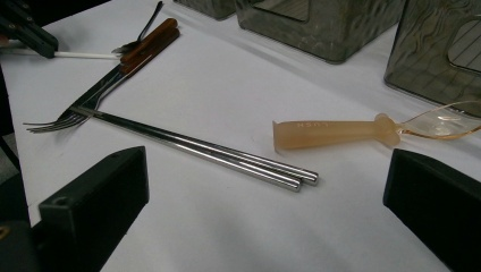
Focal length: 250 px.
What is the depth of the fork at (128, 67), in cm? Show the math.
Actual span ≈ 19.1 cm
Opposite edges: (41, 132), (179, 31)
Apparent span = √((179 − 41)² + (132 − 31)²) = 171 px
Depth = focal length × actual span / apparent span = 250 × 19.1 / 171 = 27.9 cm
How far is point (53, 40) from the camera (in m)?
0.342
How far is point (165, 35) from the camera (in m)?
0.308
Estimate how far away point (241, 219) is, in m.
0.145
